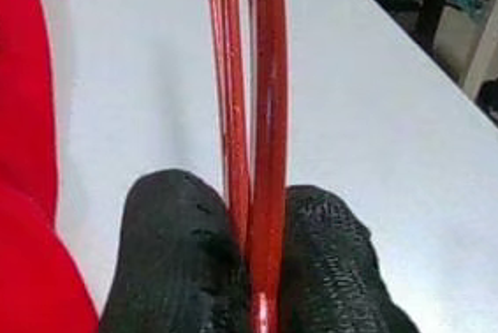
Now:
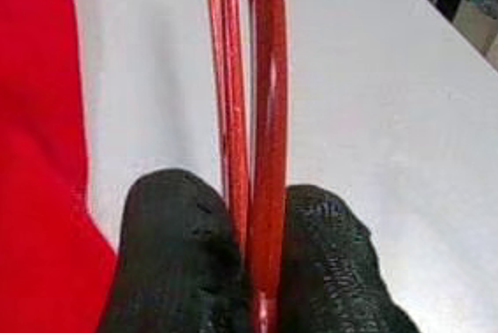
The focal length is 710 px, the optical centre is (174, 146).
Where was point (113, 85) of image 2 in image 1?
[86, 108]
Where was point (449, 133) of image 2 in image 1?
[399, 139]
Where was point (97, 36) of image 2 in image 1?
[72, 63]
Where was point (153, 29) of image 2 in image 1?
[125, 54]
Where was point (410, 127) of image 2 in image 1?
[363, 136]
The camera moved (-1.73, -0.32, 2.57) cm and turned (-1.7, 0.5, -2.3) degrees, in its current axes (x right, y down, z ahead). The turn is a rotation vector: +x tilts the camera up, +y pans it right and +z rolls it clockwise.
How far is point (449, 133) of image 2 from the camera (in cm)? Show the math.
In image 1: (399, 139)
Lens distortion: small
Without the rotation = (399, 139) rotated by (1.7, -0.5, 2.3) degrees = (393, 127)
Parallax in x = 393 - 449 = -56 px
Pixels from centre = 393 - 174 = 219 px
Depth = (focal length * move right - pixels from centre * move ahead) / parallax = (710 * (-1.73) - 219 * 2.57) / (-56) = (-1228.3 - 562.83) / (-56) = -1791.13 / (-56) = 32.0 cm
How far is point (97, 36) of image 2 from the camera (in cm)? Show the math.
In image 1: (72, 63)
Lens distortion: small
Without the rotation = (72, 63) rotated by (1.7, -0.5, 2.3) degrees = (69, 37)
Parallax in x = 69 - 97 = -28 px
Pixels from centre = 69 - 174 = -105 px
Depth = (focal length * move right - pixels from centre * move ahead) / parallax = (710 * (-1.73) - (-105) * 2.57) / (-28) = (-1228.3 - (-269.85)) / (-28) = -958.45 / (-28) = 34.2 cm
